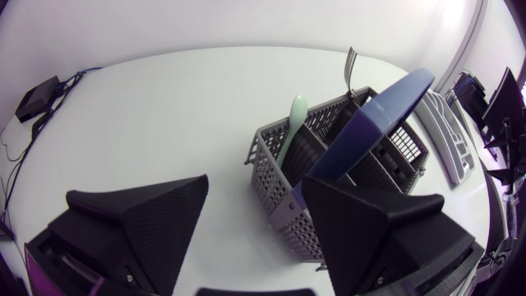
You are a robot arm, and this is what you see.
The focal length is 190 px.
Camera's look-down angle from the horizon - 56°
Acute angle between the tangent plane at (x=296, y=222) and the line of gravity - 1°
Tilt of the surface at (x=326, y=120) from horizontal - 85°
